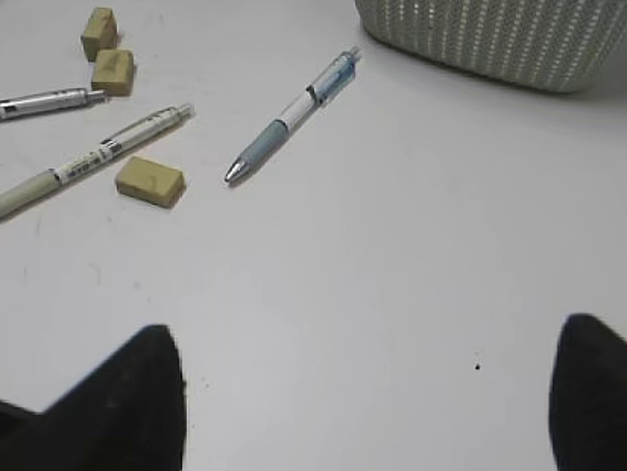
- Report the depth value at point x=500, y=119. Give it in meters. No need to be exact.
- The depth is 0.48 m.
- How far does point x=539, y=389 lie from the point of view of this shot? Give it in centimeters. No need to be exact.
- About 36 cm from the camera.
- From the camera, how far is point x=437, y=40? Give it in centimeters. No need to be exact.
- Looks like 49 cm.
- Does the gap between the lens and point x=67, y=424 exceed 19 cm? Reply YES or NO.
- NO
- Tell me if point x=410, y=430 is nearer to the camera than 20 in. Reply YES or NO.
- YES
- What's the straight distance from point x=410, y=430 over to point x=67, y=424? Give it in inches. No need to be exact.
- Close to 11 in.
